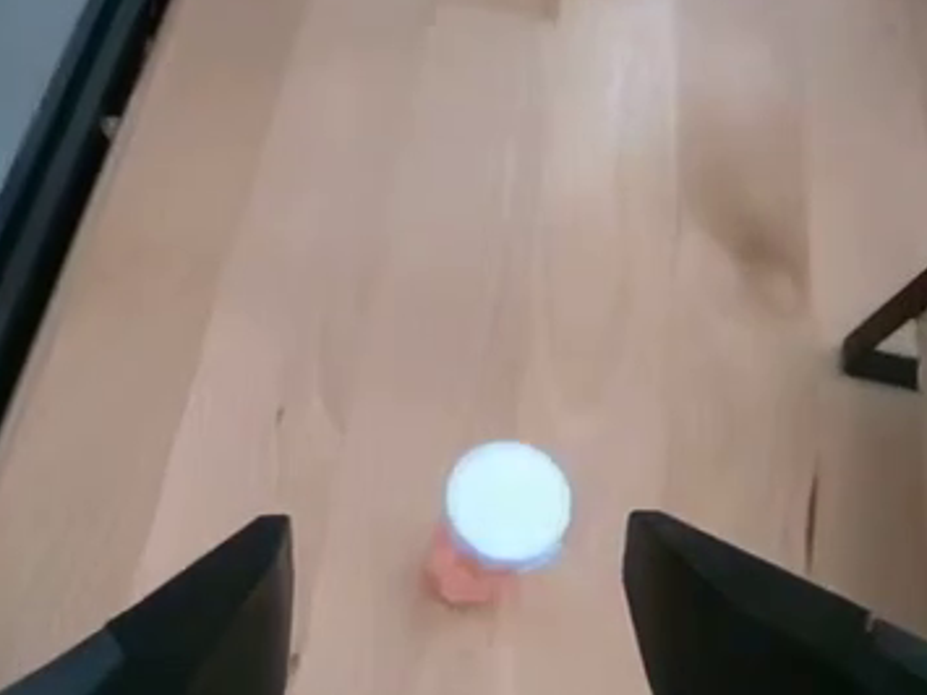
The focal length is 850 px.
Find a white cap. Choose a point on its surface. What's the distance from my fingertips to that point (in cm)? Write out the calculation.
Where the fingertips would meet: at (472, 553), depth ≈ 10.9 cm
White cap: at (507, 487), depth ≈ 17.8 cm
Ahead = object depth − fingertip depth = 17.8 − 10.9 = 6.9 cm
Right of the fingertips ≈ 1.4 cm
Down from the fingertips ≈ -0.2 cm
Straight-line distance = √(ahead² + right² + down²) = √(6.9² + 1.4² + (-0.2)²) = 7.0 cm
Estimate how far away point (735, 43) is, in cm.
32.2
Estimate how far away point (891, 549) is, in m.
0.24
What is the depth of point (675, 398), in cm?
25.8
